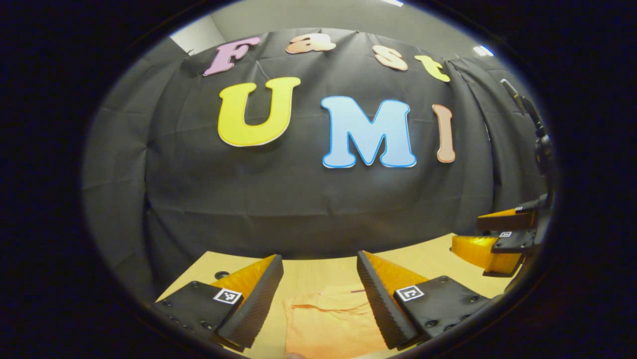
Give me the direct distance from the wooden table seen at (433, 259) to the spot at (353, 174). About 49.2cm, straight-line.
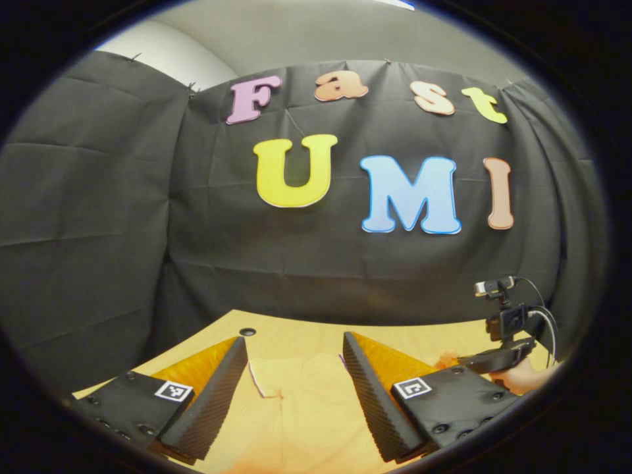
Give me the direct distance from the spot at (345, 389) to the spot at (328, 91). About 135.1cm, straight-line.
